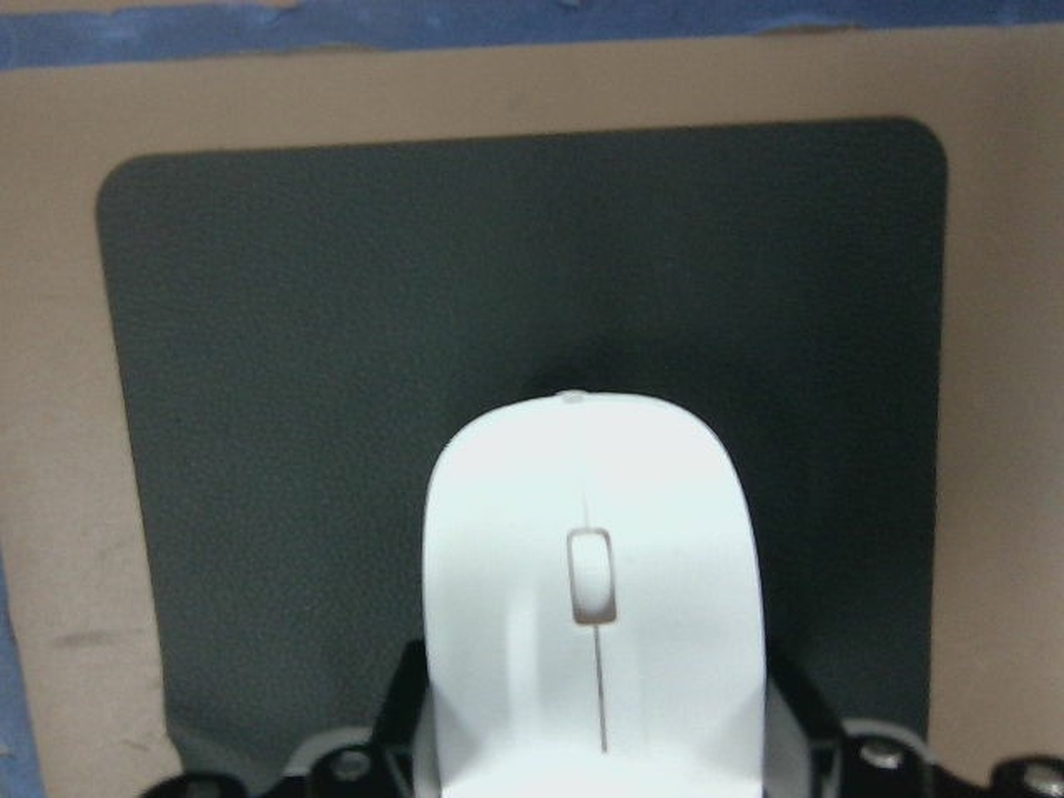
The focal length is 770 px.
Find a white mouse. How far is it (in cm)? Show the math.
Pixel: (596, 630)
Edge pixels: (424, 595), (758, 595)
Apparent size = 758 - 424 = 334 px
True size ≈ 5.8 cm
Distance from the camera = focal length * true size / apparent size = 770 * 5.8 / 334 = 13.4 cm
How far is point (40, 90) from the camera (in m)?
0.142
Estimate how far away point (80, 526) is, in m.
0.157
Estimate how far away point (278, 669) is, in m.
0.163
